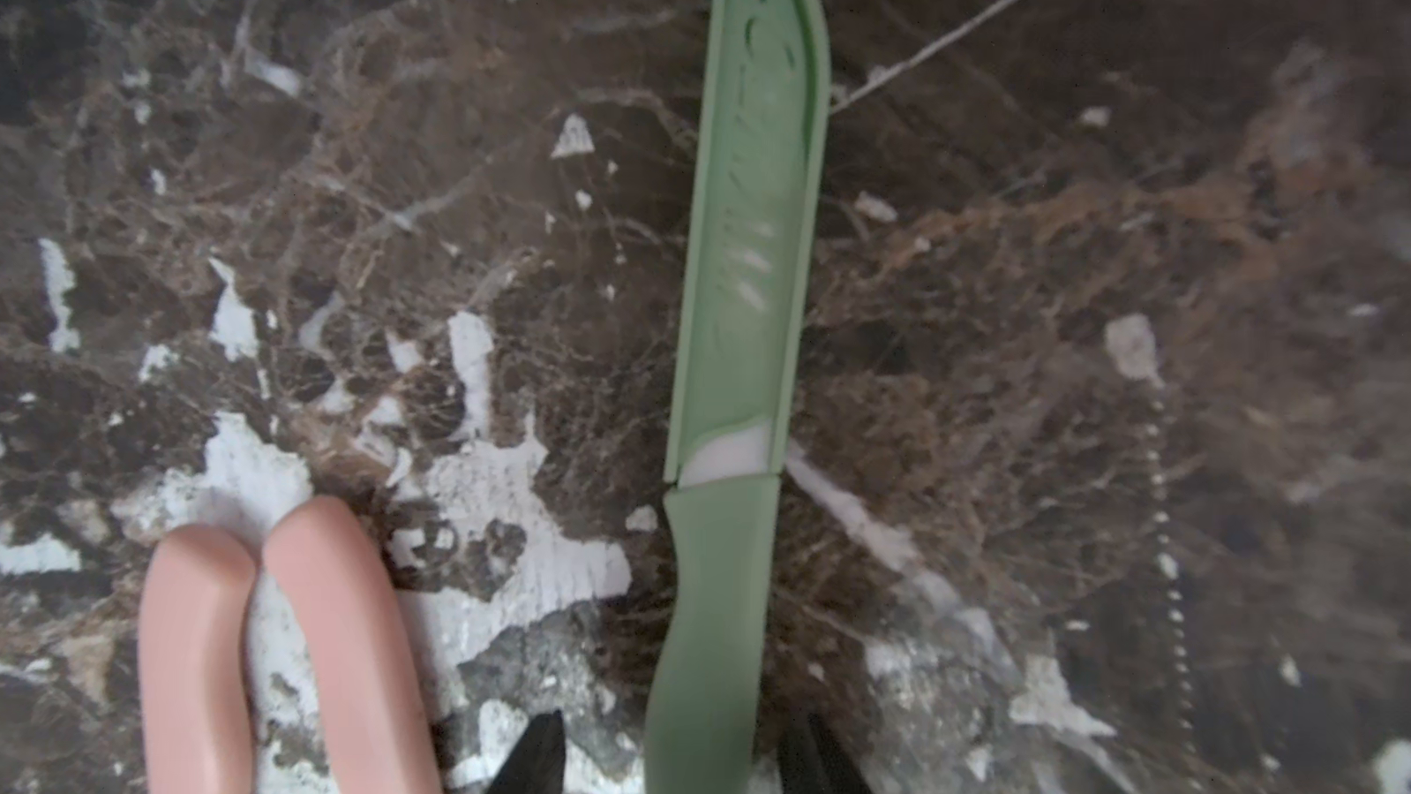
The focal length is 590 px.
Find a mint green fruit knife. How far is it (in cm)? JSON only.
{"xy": [768, 46], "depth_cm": 9.1}
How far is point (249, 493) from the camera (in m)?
0.115
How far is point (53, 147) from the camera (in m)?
0.112
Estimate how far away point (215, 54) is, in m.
0.106
